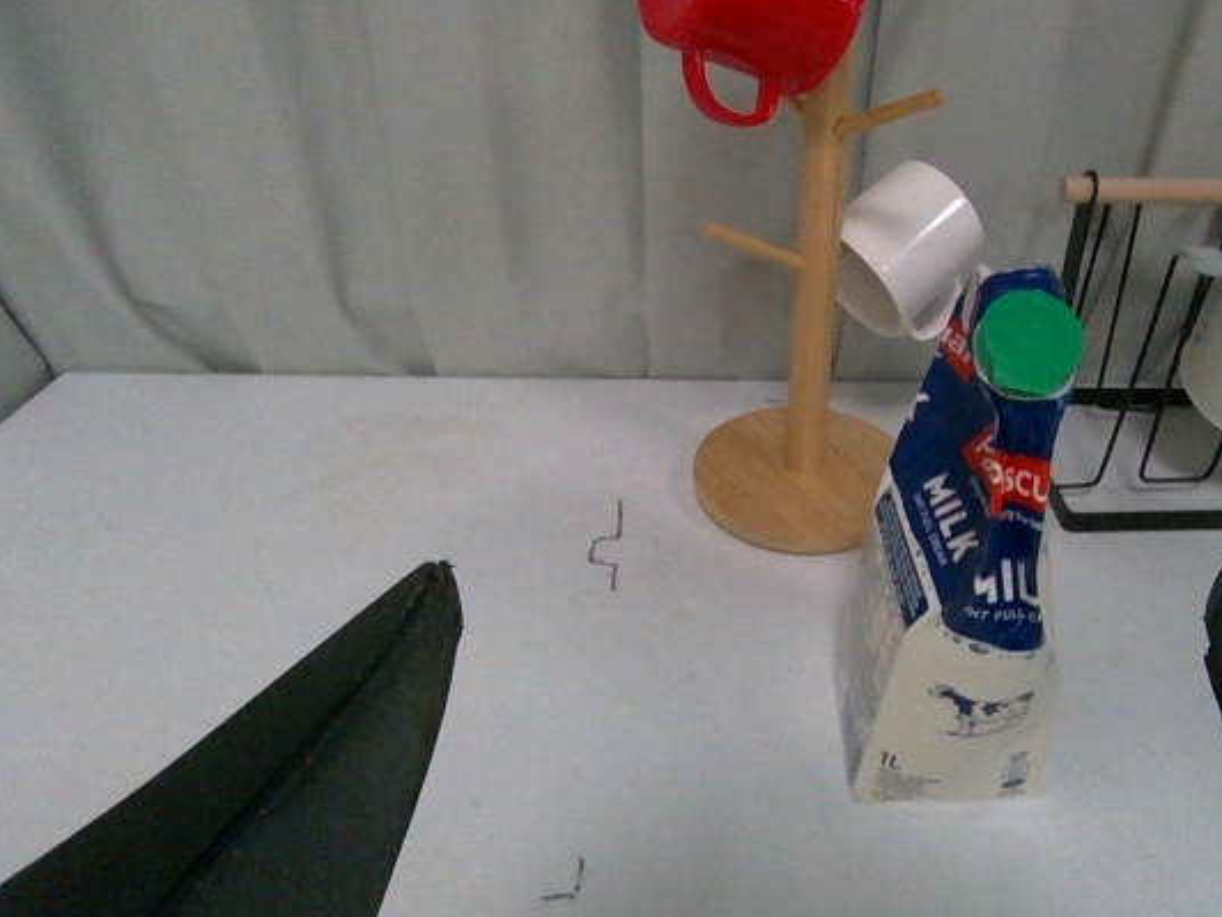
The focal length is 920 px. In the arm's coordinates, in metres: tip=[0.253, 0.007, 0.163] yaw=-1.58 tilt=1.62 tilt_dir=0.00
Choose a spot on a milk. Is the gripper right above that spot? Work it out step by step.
Milk: at (963, 575)
Where the gripper would land: below the image
Offset right in the image: about 0.069 m
Offset up in the image: about 0.151 m
Image right, in the arm's axes = (cos(yaw), sin(yaw)) = (cos(-1.58), sin(-1.58)) = (-0.009, -1.000)
Image up, in the arm's axes = (-sin(yaw), cos(yaw)) = (1.000, -0.009)
Move = offset right * image right + offset up * image up = 0.069 * (-0.009, -1.000) + 0.151 * (1.000, -0.009) = (0.150, -0.070) m
Goal = tip + move = (0.253, 0.007) + (0.150, -0.070) = (0.403, -0.063) m
Length of the move = sqrt(0.150^2 + (-0.070)^2) = 0.166 m
Lined up (within 0.02 m)? 0.166 >= 0.02, so no
